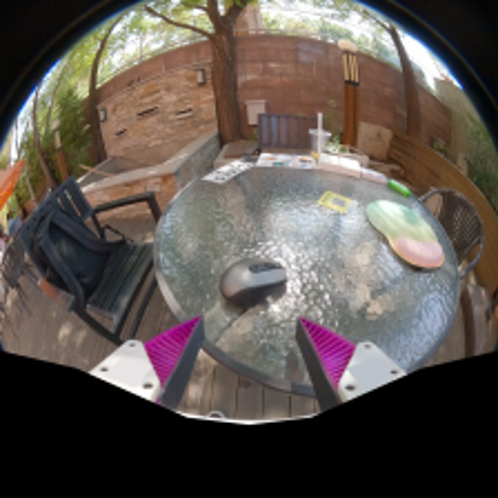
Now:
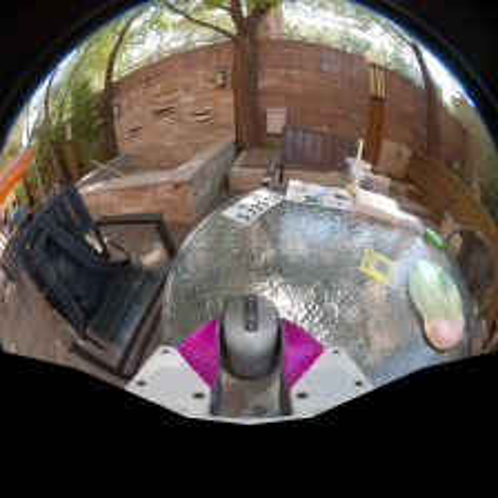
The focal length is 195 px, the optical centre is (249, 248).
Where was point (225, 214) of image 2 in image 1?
[205, 178]
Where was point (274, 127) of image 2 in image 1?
[254, 119]
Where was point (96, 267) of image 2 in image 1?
[95, 247]
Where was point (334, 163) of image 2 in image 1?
[308, 142]
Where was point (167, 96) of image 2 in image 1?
[151, 97]
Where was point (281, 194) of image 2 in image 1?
[252, 162]
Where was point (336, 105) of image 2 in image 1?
[314, 93]
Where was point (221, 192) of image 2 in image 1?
hidden
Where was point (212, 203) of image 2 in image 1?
hidden
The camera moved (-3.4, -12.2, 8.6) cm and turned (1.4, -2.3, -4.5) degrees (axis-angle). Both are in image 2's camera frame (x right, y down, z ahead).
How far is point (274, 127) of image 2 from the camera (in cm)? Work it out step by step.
Match in image 1: (254, 119)
Lens distortion: too large to triangulate
Estimated depth ≈ 268.8 cm
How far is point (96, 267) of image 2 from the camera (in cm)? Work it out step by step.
Match in image 1: (95, 247)
Lens distortion: too large to triangulate
Estimated depth ≈ 62.9 cm
